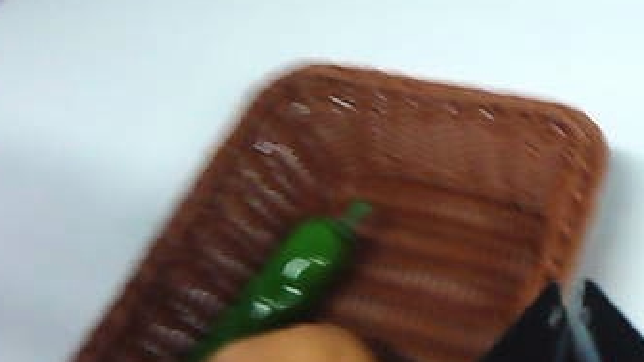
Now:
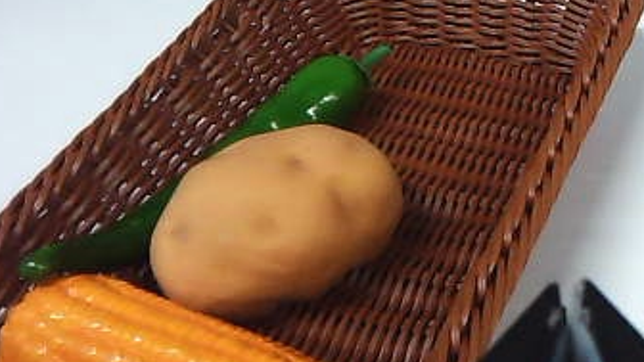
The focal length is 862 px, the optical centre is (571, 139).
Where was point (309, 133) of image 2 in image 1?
[296, 341]
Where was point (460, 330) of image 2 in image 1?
out of view
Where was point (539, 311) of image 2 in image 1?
on the gripper
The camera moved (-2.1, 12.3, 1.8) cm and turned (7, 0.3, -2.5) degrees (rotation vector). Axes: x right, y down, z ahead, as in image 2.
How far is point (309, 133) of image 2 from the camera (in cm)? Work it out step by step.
In image 1: (296, 341)
Lens distortion: small
Without the rotation = (296, 341) rotated by (-7, -0.3, 2.5) degrees = (270, 443)
Disparity in y = 443 − 133 = 310 px
Pixels from centre = 443 − 139 = 304 px
Depth = (focal length × move down − pixels from centre × move ahead) ÷ disparity = (862 × 12.3 − 304 × 1.8) ÷ 310 = (10602.6 − 547.2) ÷ 310 = 10055.4 ÷ 310 = 32.4 cm
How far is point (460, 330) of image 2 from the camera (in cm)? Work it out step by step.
In image 1: out of view, so can't triangulate
Estimated depth ≈ 26.6 cm
